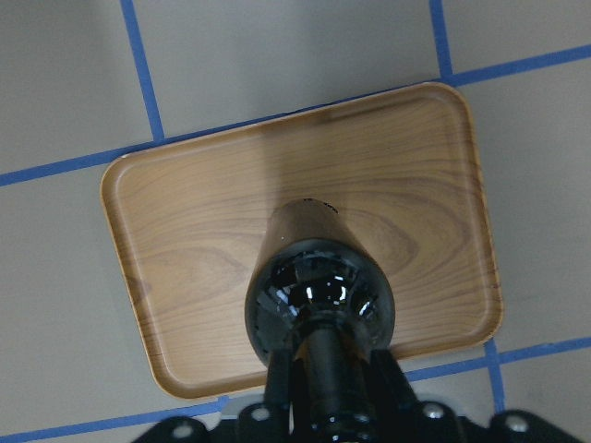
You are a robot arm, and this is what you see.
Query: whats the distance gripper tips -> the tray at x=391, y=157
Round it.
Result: 0.23 m.
